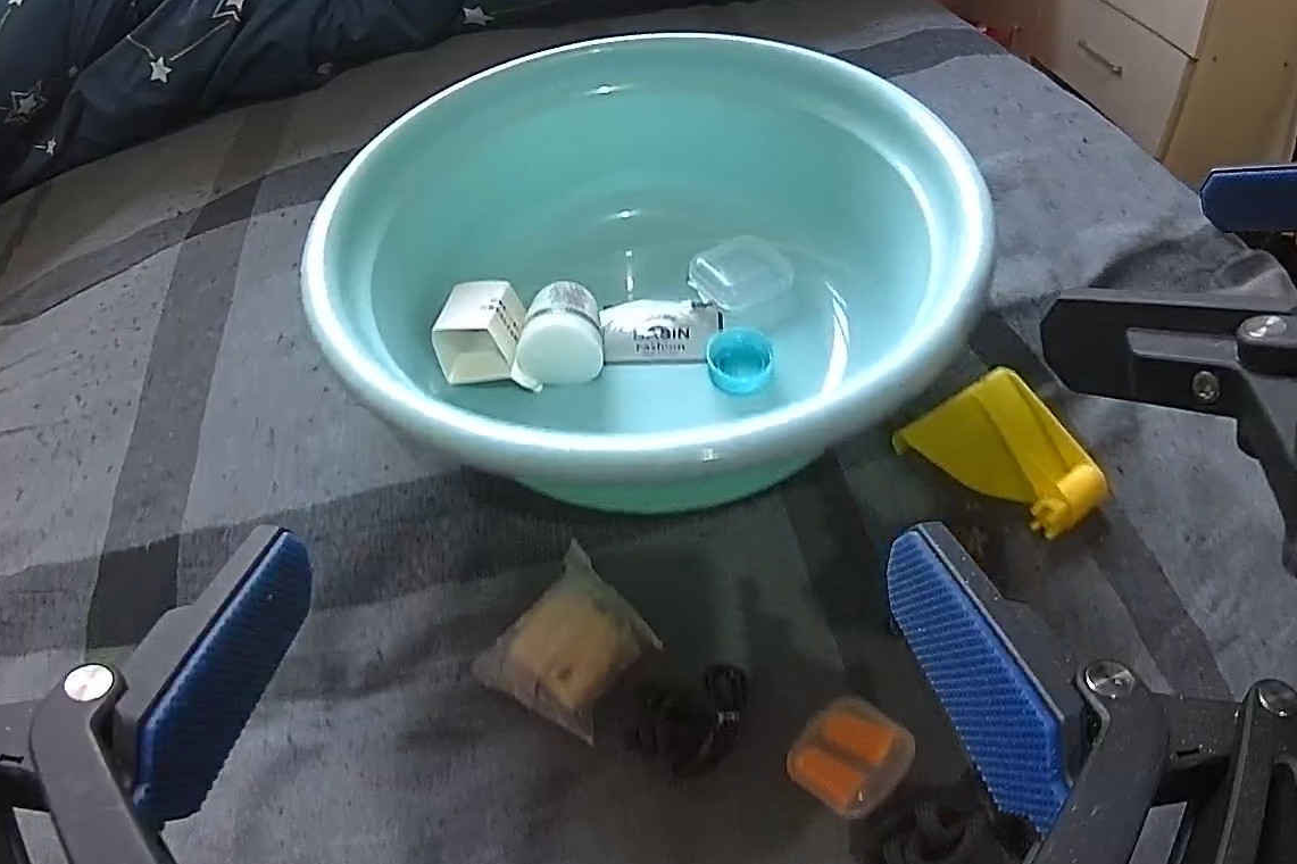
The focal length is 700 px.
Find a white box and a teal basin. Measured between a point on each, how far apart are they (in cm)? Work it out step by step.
White box: at (476, 330), depth ≈ 29.6 cm
Teal basin: at (651, 441), depth ≈ 17.3 cm
Offset across the image ≈ 7.0 cm
Depth offset = 29.6 - 17.3 = 12.3 cm
Distance = sqrt(offset across the image^2 + depth offset^2) = sqrt(7.0^2 + 12.3^2) = 14.2 cm
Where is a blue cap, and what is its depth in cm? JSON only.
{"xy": [741, 364], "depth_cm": 30.4}
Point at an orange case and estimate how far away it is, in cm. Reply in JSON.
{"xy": [846, 755], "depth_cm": 17.8}
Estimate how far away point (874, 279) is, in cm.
29.7
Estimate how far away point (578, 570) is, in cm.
23.3
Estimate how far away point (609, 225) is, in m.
0.374
